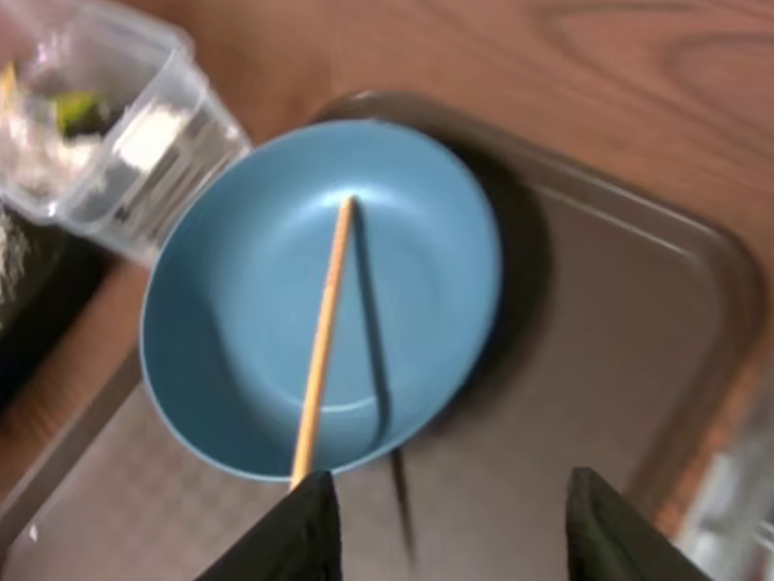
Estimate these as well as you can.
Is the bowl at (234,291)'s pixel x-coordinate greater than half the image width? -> no
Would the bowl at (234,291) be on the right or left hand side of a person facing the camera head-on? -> right
